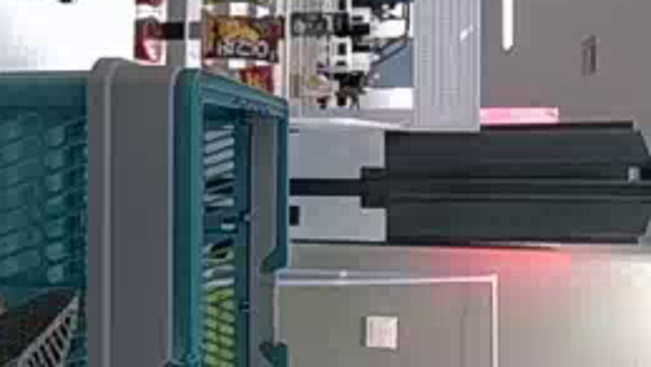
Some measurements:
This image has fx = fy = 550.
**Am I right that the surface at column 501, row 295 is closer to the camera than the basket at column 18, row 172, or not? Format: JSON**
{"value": false}

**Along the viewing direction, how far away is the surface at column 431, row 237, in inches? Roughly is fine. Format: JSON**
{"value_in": 63}

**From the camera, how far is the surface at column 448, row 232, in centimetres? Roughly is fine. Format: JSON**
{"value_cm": 159}

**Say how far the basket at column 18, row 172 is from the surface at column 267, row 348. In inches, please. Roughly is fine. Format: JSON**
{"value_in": 14}

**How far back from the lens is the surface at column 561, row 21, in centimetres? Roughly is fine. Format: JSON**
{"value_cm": 437}

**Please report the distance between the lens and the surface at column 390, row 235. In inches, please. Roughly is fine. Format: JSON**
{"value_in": 63}

